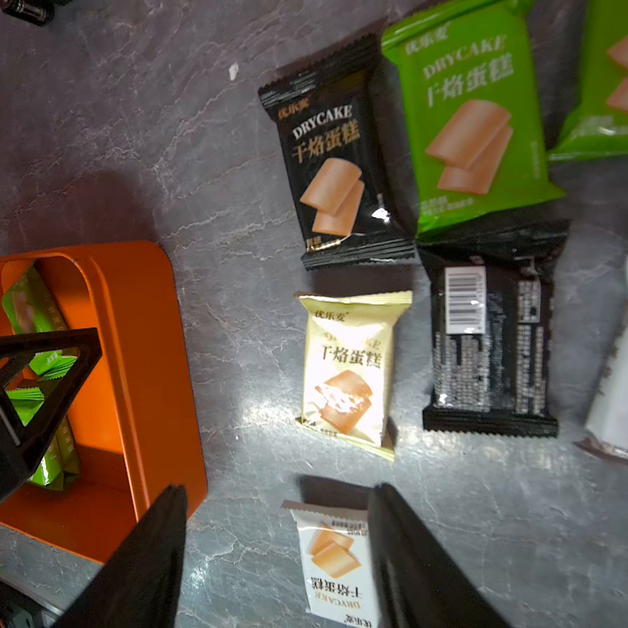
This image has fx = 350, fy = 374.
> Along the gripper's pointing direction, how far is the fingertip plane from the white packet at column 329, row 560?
The white packet at column 329, row 560: 6.0 cm.
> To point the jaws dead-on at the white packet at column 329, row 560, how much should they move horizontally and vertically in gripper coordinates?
Move the gripper 3.2 cm right and 12.7 cm down.
